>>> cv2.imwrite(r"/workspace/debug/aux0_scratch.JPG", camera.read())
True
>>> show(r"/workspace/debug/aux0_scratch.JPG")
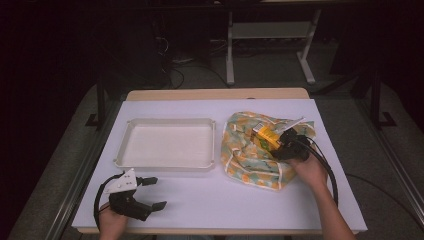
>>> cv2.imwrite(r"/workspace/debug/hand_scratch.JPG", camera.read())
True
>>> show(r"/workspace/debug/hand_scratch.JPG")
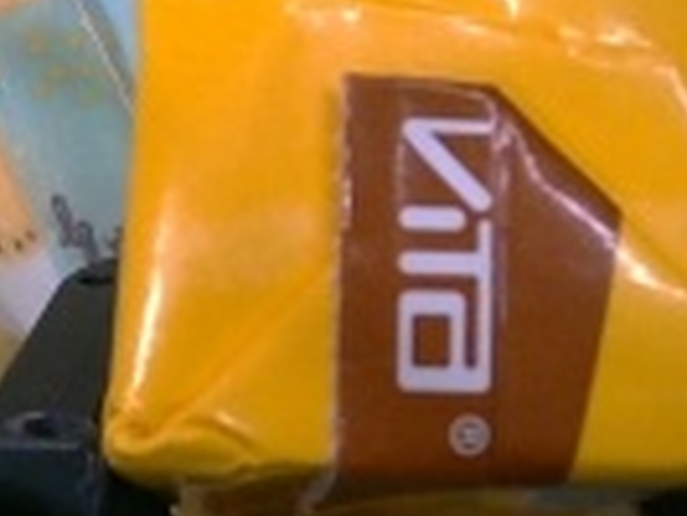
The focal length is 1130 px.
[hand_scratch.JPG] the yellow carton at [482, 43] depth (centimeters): 6.1
